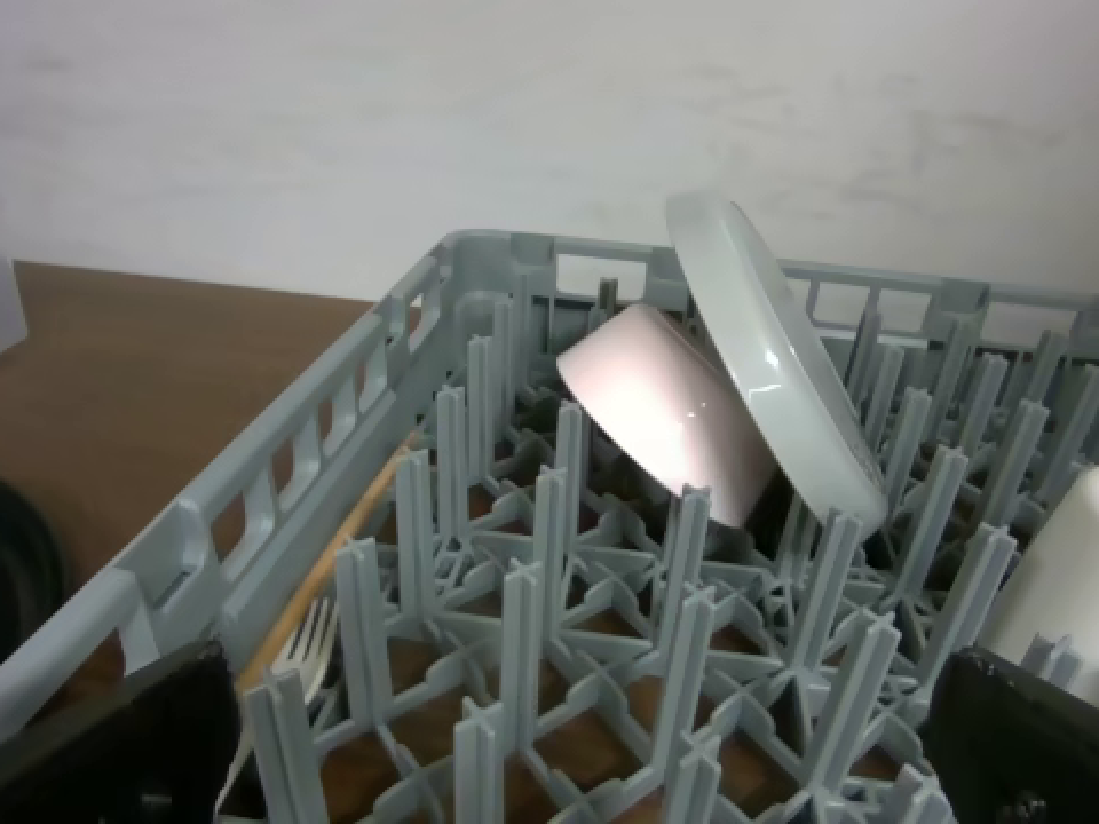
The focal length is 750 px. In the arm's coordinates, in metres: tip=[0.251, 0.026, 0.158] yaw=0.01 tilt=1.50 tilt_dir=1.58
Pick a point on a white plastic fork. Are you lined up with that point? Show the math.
White plastic fork: pixel (312, 648)
Spot straight below the gripper: below the picture
Error right in the picture ≈ -0.095 m
Error up in the picture ≈ 0.134 m
Picture right, in the arm's axes = (cos(yaw), sin(yaw)) = (cos(0.01), sin(0.01)) = (1.000, 0.010)
Picture up, in the arm's axes = (-sin(yaw), cos(yaw)) = (-0.010, 1.000)
Move = error right × picture right + error up × picture up = -0.095 × (1.000, 0.010) + 0.134 × (-0.010, 1.000) = (-0.096, 0.133) m
New position = tip + move = (0.251, 0.026) + (-0.096, 0.133) = (0.155, 0.159) m
Length of the move = √((-0.096)² + 0.133²) = 0.164 m
Lined up (within 0.02 m)? 0.164 ≥ 0.02, so no
